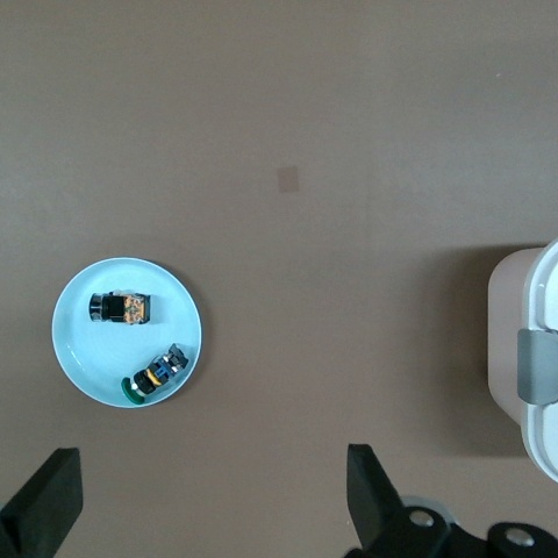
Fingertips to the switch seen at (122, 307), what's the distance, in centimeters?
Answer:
It's 39.5 centimeters.
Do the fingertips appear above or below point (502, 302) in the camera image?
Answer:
In the camera image, the fingertips are below point (502, 302).
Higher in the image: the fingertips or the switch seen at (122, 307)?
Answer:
In the image, the switch seen at (122, 307) appears higher than the fingertips.
